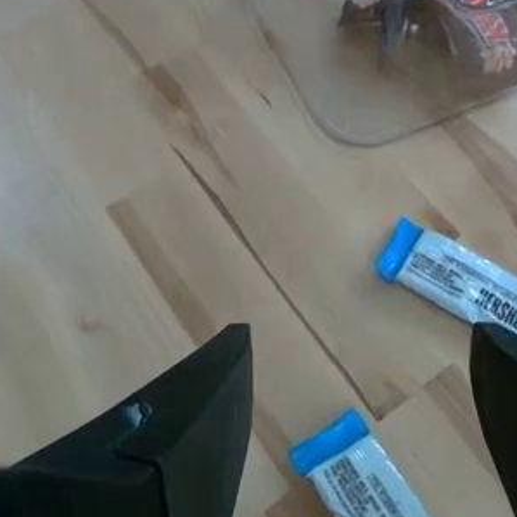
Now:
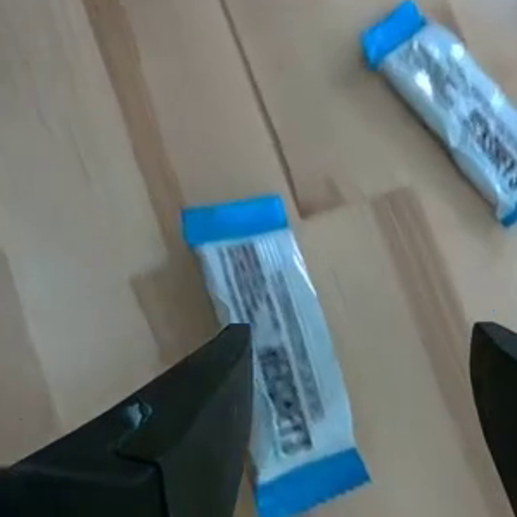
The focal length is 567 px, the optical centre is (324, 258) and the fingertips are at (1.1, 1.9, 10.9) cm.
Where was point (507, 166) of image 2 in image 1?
out of view
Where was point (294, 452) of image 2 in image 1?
out of view
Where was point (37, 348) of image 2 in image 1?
out of view
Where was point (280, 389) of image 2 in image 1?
out of view
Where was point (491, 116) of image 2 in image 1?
[496, 287]
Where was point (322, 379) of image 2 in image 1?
out of view
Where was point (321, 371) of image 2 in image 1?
out of view
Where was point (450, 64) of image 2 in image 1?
[449, 260]
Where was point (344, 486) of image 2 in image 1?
out of view
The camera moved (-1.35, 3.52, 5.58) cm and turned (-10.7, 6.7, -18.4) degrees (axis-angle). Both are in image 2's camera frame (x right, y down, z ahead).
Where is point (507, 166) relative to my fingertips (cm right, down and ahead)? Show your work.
In image 1: out of view, so can't triangulate
Depth ≈ 19.9 cm
Right of the camera = (x - centre x) * depth / focal length = (507 - 324) * 19.9 / 567 = 6.4 cm
Down from the camera = (y - centre y) * depth / focal length = (166 - 258) * 19.9 / 567 = -3.2 cm
From the fingertips = (right, down, depth) - fingertips = (6.4, -3.2, 19.9) - (1.1, 1.9, 10.9) = (5.3, -5.1, 9.0) cm
Is that point where the fingertips would close? no
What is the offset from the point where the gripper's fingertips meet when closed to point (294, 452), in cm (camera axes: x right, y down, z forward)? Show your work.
In image 1: out of view, so can't triangulate
Depth ≈ 16.2 cm
Right of the camera = (x - centre x) * depth / focal length = (294 - 324) * 16.2 / 567 = -0.9 cm
Down from the camera = (y - centre y) * depth / focal length = (452 - 258) * 16.2 / 567 = 5.5 cm
From the fingertips = (right, down, depth) - fingertips = (-0.9, 5.5, 16.2) - (1.1, 1.9, 10.9) = (-2.0, 3.6, 5.3) cm
Is that point where the fingertips would close? no
